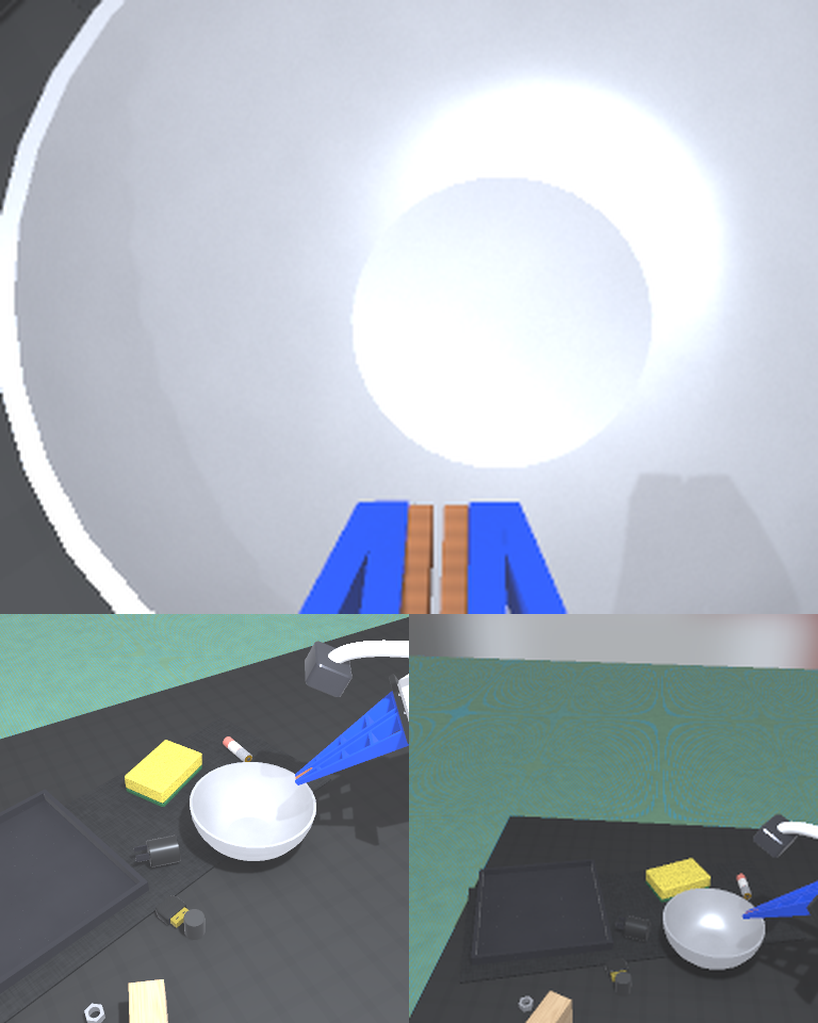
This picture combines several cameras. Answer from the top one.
line length pixel x=808, y=250 to the bowl @ x=500, y=262 = 6 cm
line length pixel x=124, y=279 to pixel x=460, y=310 = 6 cm
line length pixel x=494, y=59 to pixel x=12, y=512 = 12 cm
distance camera to the bowl @ x=500, y=262 = 21 cm
pixel x=460, y=310 distance from lens = 21 cm
